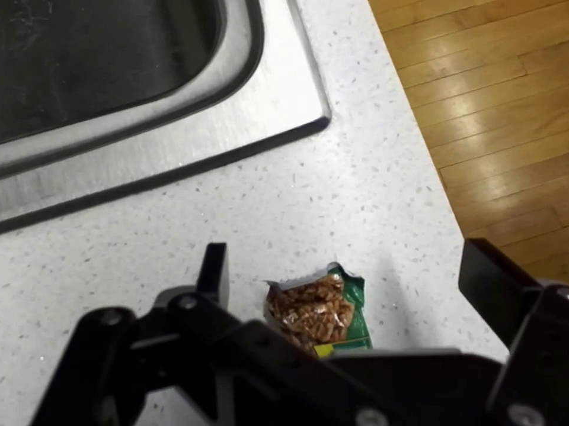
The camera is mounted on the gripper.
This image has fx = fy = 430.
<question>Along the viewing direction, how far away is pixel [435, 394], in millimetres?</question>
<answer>85 mm</answer>
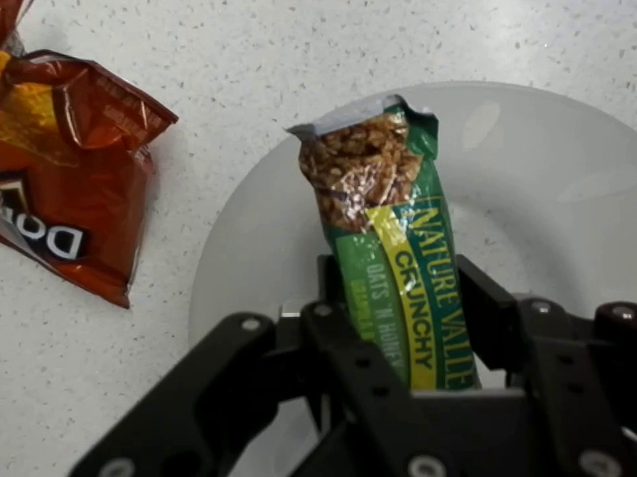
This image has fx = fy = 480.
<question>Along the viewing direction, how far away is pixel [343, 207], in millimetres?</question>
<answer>147 mm</answer>
